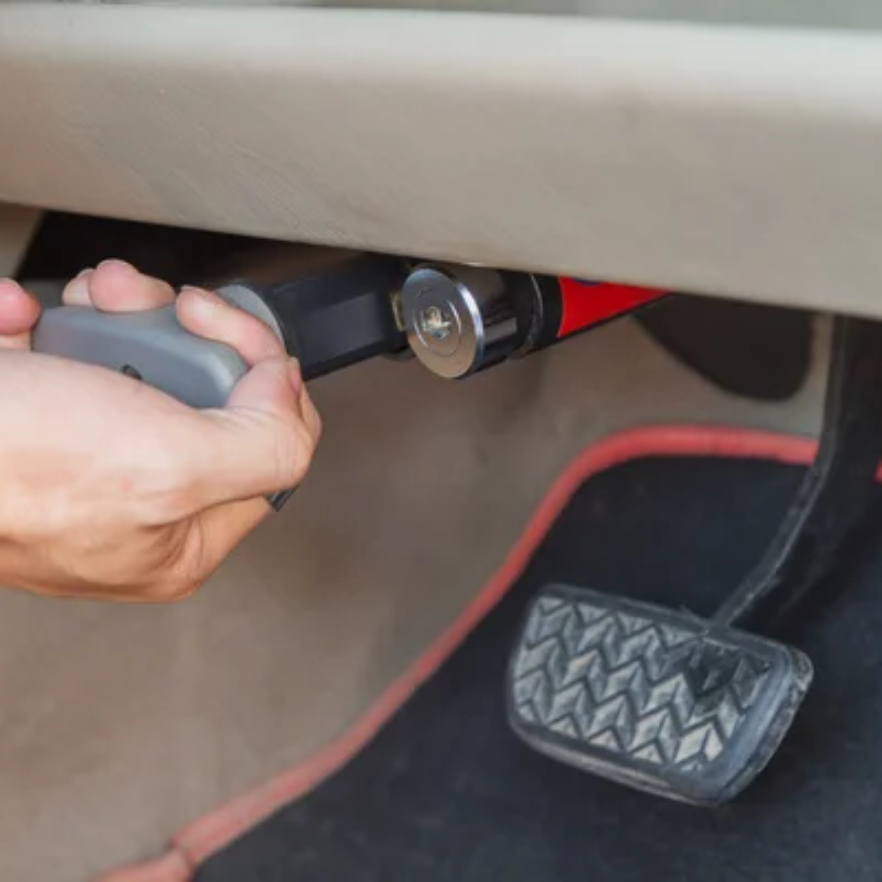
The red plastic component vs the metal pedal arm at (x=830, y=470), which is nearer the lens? The red plastic component.
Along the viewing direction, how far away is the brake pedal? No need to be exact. 0.89 m.
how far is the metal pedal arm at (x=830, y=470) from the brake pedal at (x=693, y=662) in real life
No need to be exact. 0.10 m.
